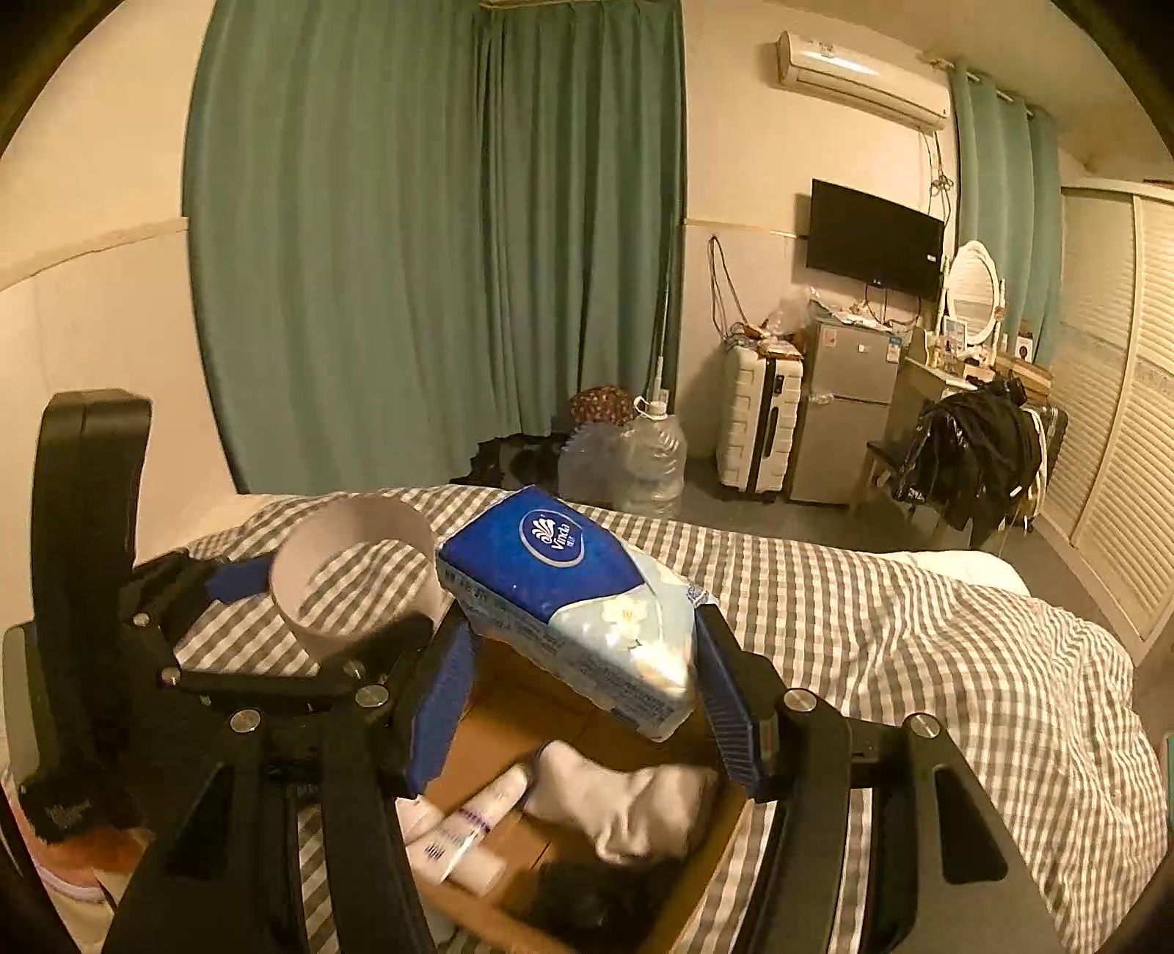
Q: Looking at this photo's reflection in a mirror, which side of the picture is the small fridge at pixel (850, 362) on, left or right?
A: Left
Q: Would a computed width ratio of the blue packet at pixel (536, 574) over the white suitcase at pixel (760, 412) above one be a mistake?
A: Yes
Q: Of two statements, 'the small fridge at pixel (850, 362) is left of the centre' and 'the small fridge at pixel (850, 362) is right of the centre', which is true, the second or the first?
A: The second
